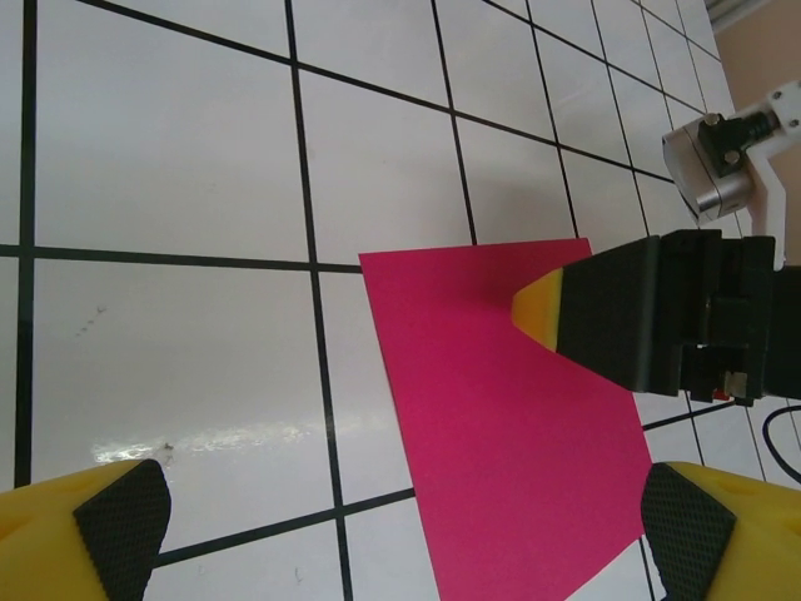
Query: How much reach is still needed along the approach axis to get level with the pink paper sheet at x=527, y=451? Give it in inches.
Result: 5.1 in.
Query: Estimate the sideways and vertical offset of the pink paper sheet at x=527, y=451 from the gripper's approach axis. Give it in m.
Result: Right 0.066 m; down 0.113 m.
